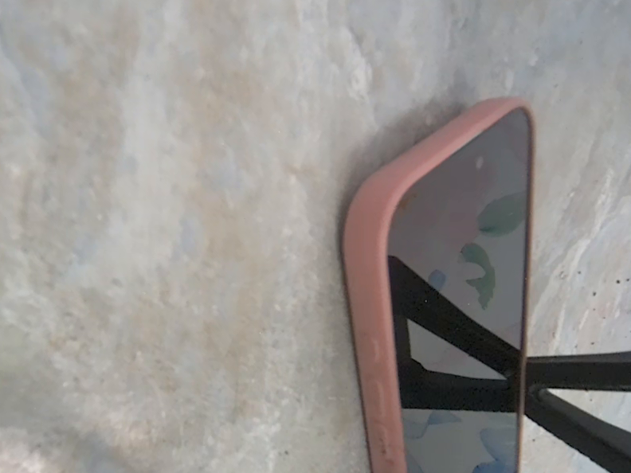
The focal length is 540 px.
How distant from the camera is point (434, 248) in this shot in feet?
0.489

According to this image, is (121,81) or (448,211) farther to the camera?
(448,211)

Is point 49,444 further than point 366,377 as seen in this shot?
No

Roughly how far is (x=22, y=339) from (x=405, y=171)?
0.294 feet

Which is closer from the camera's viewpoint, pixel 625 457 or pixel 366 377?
pixel 366 377

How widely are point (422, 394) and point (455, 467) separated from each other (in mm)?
38

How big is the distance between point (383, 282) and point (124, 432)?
66 millimetres

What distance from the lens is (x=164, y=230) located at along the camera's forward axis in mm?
91

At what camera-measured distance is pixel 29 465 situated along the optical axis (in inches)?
2.91

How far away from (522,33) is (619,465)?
131 mm

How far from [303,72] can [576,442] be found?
0.513 ft

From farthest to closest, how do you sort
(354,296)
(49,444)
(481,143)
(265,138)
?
(481,143) → (354,296) → (265,138) → (49,444)

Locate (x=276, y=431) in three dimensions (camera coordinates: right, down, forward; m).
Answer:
(-0.009, 0.042, 0.121)

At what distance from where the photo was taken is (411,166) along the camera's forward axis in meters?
0.133

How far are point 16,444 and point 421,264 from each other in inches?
4.09

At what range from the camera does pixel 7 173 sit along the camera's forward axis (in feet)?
0.226

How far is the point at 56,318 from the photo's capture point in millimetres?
76

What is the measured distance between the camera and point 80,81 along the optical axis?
0.252ft

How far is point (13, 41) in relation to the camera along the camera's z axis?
0.225 feet

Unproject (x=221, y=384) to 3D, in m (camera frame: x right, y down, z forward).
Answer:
(-0.019, 0.028, 0.106)

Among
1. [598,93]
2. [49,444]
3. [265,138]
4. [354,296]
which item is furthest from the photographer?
[598,93]

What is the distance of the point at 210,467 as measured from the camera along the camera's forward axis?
106 millimetres

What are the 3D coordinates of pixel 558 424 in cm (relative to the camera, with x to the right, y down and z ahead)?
(8.0, 6.2, 20.2)
